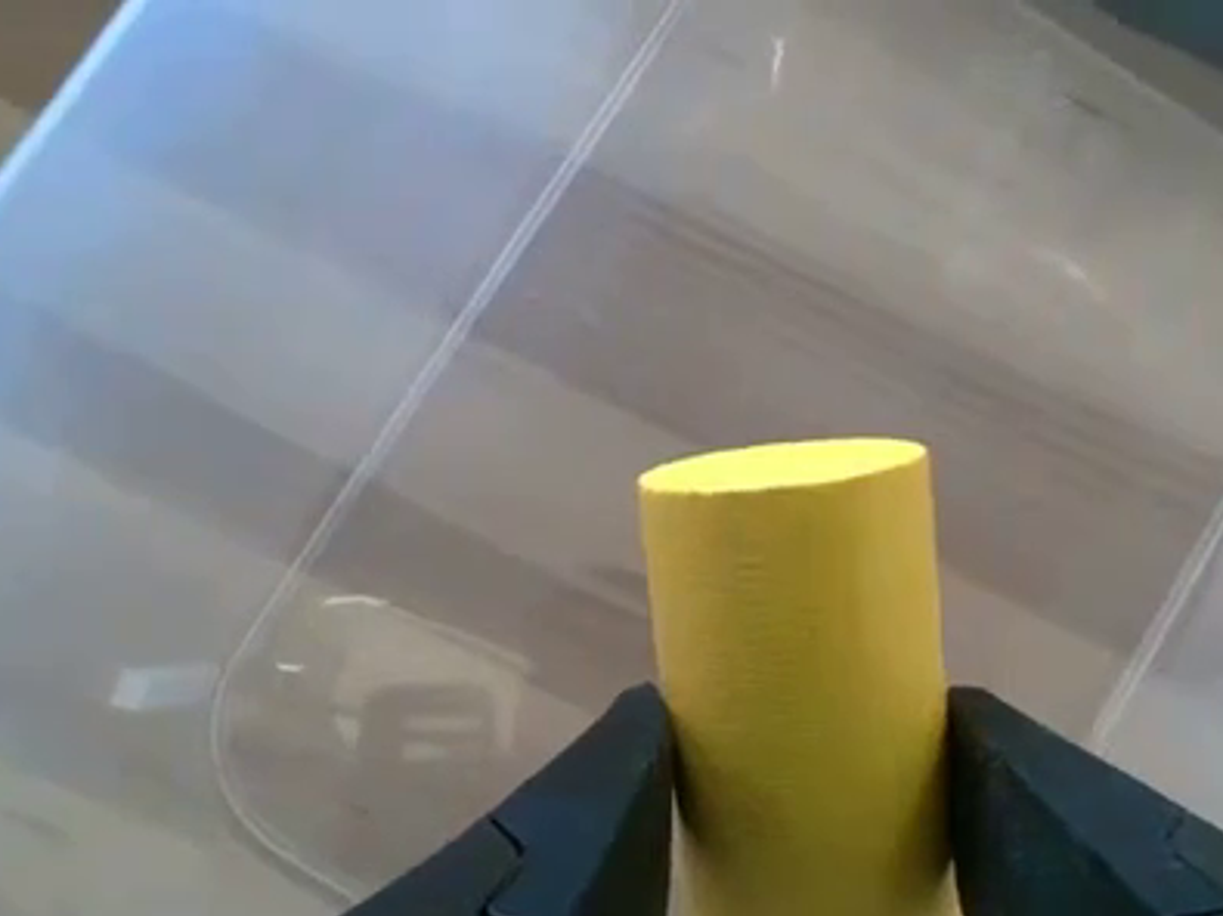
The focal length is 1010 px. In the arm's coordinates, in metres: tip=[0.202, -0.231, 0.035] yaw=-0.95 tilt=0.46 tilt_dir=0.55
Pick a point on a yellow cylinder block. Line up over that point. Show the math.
Yellow cylinder block: pixel (797, 728)
Where the gripper would land: (814, 729)
Error right in the image ~ -0.004 m
Error up in the image ~ 0.002 m
Image right, in the arm's axes = (cos(yaw), sin(yaw)) = (cos(-0.95), sin(-0.95)) = (0.582, -0.813)
Image up, in the arm's axes = (-sin(yaw), cos(yaw)) = (0.813, 0.582)
Move = error right * image right + error up * image up = -0.004 * (0.582, -0.813) + 0.002 * (0.813, 0.582) = (-0.001, 0.004) m
Target = tip + move = (0.202, -0.231) + (-0.001, 0.004) = (0.201, -0.227) m
Length of the move = sqrt((-0.001)**2 + 0.004**2) = 0.004 m
Lined up before moving (within 0.02 m)? 0.004 < 0.02, so yes
